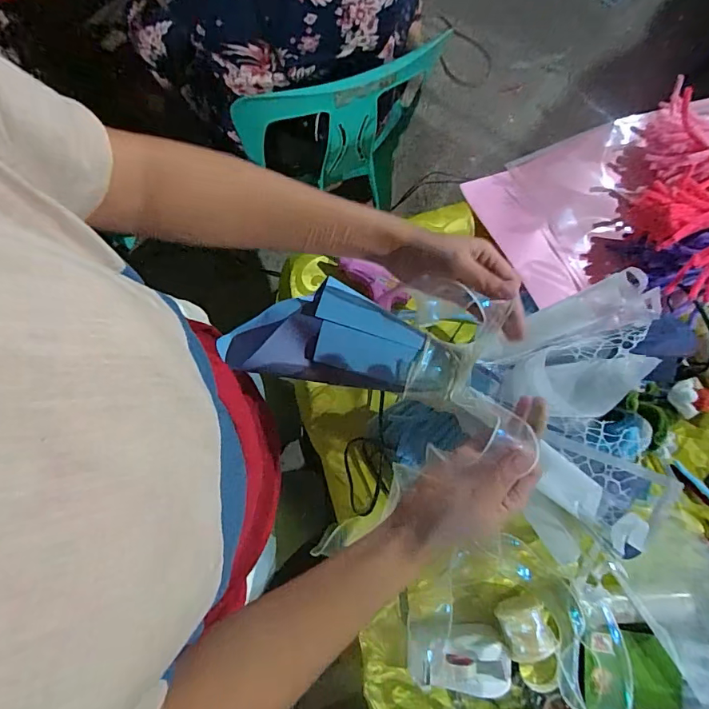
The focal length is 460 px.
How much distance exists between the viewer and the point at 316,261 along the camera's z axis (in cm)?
60.2

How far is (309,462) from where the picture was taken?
1.22 metres

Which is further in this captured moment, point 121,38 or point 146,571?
point 121,38

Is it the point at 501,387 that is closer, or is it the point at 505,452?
the point at 505,452

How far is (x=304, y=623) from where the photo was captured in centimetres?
33.8

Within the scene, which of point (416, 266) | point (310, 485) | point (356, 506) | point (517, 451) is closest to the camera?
point (517, 451)

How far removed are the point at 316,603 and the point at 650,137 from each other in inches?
26.64

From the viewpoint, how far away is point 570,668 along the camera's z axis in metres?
0.45

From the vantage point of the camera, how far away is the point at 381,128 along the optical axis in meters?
1.00

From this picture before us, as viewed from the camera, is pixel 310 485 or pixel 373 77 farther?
pixel 310 485

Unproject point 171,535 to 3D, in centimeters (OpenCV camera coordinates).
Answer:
(-9.4, 9.3, 23.5)

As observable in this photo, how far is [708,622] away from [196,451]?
1.806 ft

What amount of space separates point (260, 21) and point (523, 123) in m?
1.12

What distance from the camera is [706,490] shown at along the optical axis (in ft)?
1.73

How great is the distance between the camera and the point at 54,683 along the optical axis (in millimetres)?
168

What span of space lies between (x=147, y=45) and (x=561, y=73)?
1269 mm

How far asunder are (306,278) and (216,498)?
372mm

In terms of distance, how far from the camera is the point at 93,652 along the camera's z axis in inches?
7.11

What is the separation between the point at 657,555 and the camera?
50.5 centimetres

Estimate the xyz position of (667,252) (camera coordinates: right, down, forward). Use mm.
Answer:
(368, -120, 538)

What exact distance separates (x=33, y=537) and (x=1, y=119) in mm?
192

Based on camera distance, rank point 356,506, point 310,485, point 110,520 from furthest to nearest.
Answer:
1. point 310,485
2. point 356,506
3. point 110,520

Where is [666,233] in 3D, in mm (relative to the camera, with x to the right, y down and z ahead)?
(354, -138, 520)
